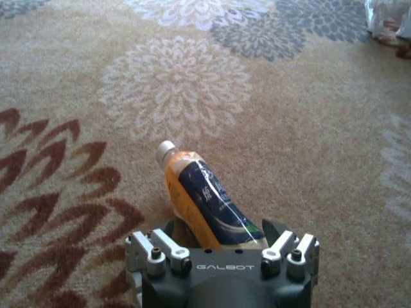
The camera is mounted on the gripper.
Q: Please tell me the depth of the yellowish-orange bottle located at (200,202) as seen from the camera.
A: Somewhere near 22.9 centimetres.
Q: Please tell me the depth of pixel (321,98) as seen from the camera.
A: Somewhere near 43.6 centimetres.
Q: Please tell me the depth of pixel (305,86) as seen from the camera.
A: Somewhere near 45.9 centimetres.
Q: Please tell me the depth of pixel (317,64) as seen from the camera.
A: Somewhere near 51.0 centimetres.
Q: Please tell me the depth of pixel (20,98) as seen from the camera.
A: Somewhere near 41.2 centimetres.
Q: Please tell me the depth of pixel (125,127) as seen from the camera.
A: Somewhere near 37.2 centimetres.
